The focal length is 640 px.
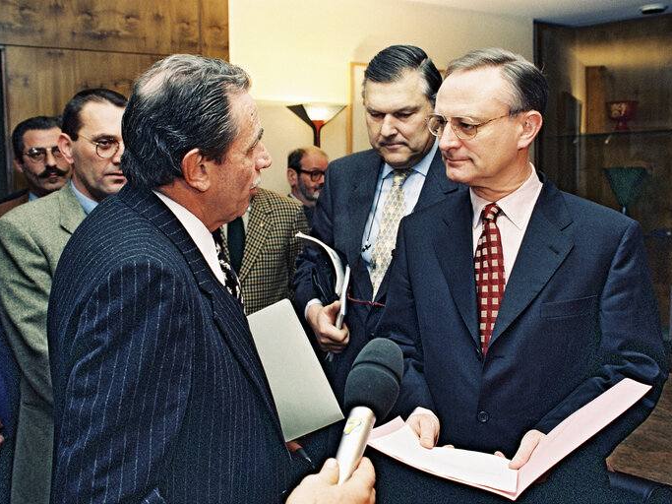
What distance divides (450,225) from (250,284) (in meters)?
1.36

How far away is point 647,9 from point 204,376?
5.50m

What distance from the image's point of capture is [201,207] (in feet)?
4.11

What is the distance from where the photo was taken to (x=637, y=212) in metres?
5.01

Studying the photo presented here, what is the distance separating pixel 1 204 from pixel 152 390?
2.97 m

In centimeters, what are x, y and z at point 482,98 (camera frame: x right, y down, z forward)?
(37, -38, 160)

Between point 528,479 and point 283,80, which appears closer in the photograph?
point 528,479

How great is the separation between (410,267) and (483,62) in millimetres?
561

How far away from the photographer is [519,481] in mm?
1154

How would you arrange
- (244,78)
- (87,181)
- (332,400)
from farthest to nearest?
1. (87,181)
2. (332,400)
3. (244,78)

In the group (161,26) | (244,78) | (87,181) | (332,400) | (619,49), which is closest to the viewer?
(244,78)

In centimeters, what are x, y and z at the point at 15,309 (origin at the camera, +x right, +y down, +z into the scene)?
(-100, 18, 197)

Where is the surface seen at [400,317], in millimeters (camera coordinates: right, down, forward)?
(175, 176, 1721)

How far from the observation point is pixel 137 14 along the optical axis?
4.09 metres

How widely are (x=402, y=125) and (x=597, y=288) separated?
86 centimetres

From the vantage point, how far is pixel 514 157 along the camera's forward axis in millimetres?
1620

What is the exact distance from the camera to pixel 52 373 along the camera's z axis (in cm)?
117

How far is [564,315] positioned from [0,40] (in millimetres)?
3512

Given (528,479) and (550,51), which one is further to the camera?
(550,51)

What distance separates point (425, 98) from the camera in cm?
211

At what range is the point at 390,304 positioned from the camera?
1.75 m

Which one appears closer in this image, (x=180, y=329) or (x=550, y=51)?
(x=180, y=329)

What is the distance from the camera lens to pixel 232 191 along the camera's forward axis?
127 centimetres
